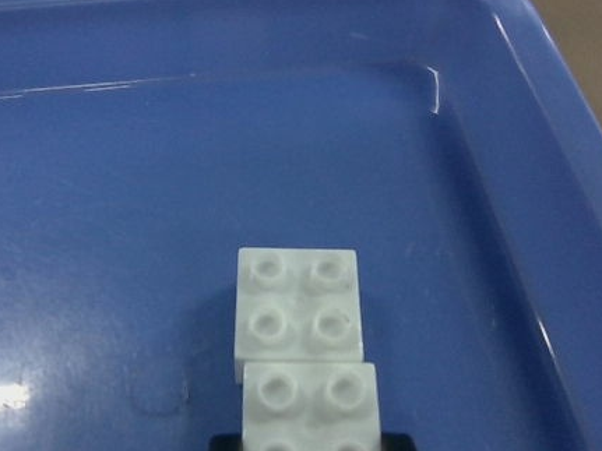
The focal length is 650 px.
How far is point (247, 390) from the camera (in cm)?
15.1
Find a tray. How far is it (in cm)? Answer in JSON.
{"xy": [50, 157], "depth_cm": 21.7}
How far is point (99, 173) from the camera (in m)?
0.21
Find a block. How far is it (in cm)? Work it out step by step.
Pixel: (310, 433)
Opposite edges: (243, 437), (379, 437)
Apparent size = 379 − 243 = 136 px
True size ≈ 3.0 cm
Distance from the camera = focal length × true size / apparent size = 650 × 3.0 / 136 = 14.3 cm
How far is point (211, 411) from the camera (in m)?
0.17
